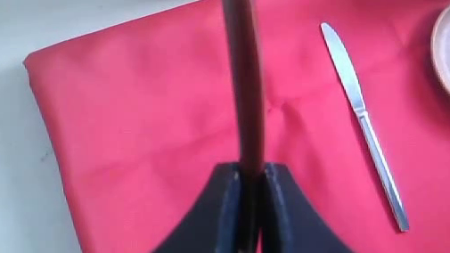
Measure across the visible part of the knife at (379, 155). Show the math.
Physical span: about 20.8 cm
Edge pixels: (326, 23), (408, 228)
Apparent span = sqrt((408 - 326)^2 + (228 - 23)^2) = 221 px
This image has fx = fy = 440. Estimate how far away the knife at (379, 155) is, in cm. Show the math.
Depth = focal length * physical span / apparent span = 440 * 20.8 / 221 = 41.4 cm
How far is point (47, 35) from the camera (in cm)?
43.0
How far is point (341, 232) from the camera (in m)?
0.38
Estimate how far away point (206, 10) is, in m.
0.43
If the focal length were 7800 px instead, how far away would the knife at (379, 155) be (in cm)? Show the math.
Depth = focal length * physical span / apparent span = 7800 * 20.8 / 221 = 734.1 cm
